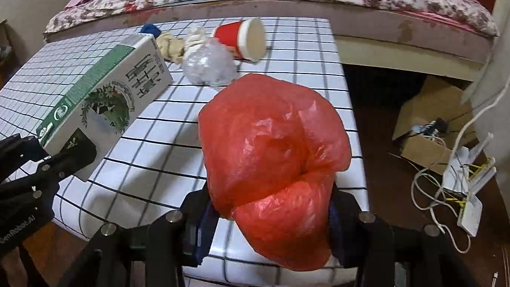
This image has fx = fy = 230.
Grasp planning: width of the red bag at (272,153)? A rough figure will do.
6 cm
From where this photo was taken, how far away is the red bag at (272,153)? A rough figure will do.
9 cm
